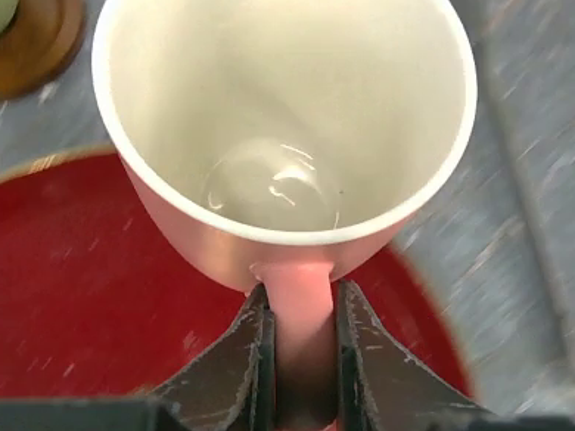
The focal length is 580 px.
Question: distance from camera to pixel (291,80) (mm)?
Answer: From the viewpoint of this photo, pixel (291,80) is 173 mm away.

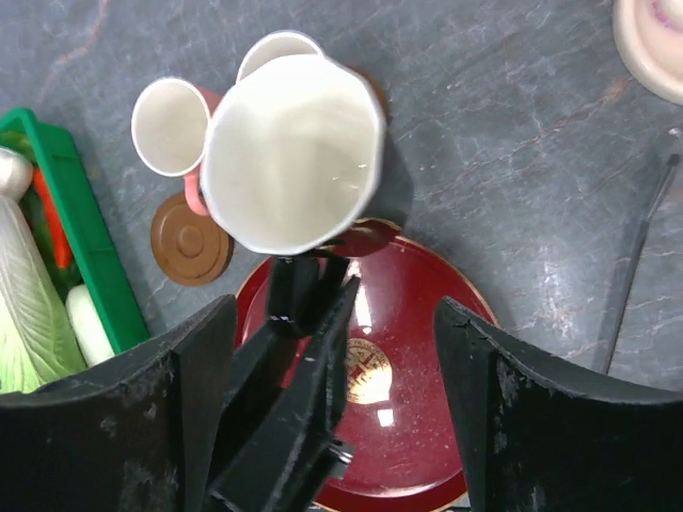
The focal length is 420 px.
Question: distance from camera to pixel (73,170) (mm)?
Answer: From the viewpoint of this photo, pixel (73,170) is 514 mm away.

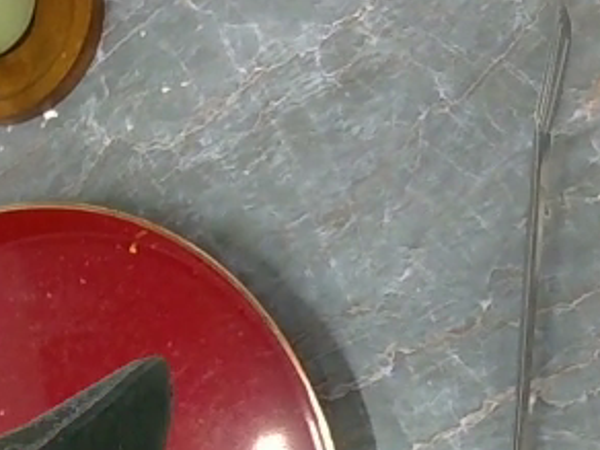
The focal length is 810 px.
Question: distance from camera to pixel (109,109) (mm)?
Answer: From the viewpoint of this photo, pixel (109,109) is 422 mm away.

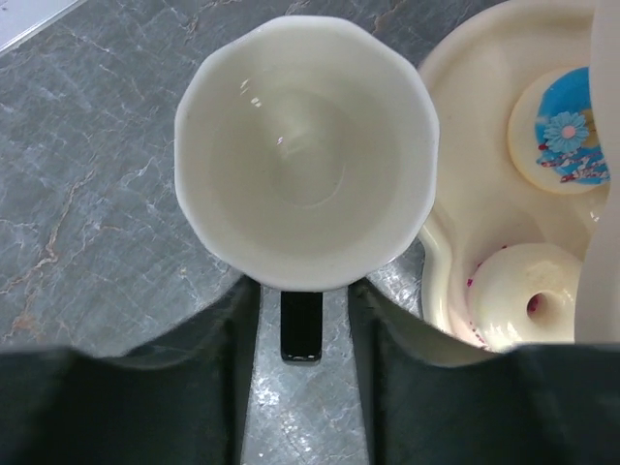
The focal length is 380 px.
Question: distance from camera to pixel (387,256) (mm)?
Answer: From the viewpoint of this photo, pixel (387,256) is 121 mm away.

